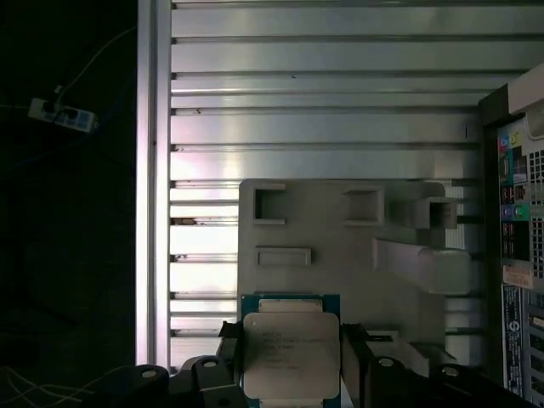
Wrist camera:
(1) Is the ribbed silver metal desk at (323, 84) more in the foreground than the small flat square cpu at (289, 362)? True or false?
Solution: false
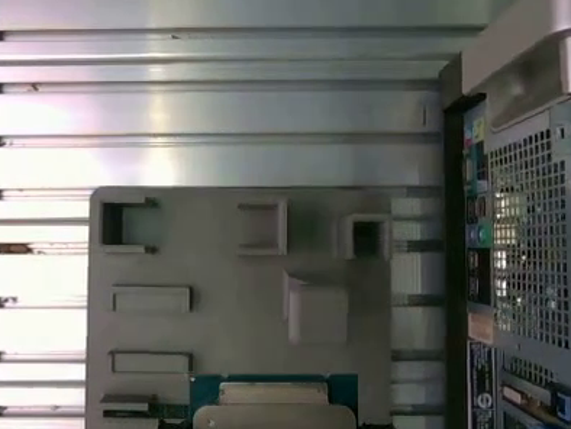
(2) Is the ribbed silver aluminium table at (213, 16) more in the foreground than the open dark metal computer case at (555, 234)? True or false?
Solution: false
